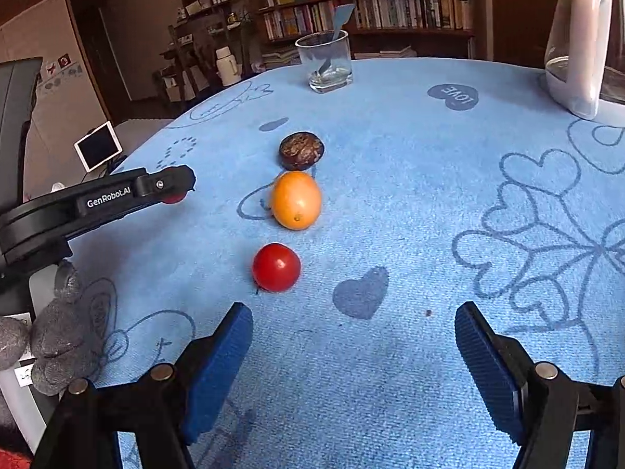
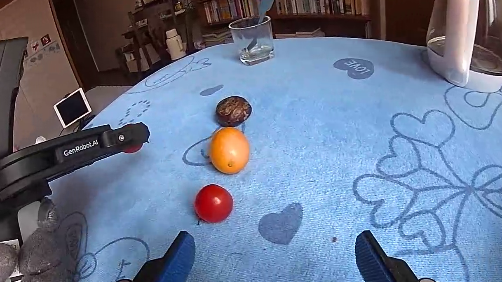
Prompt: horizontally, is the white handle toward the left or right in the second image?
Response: Right.

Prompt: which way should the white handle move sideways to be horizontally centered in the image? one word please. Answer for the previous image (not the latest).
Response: Left.

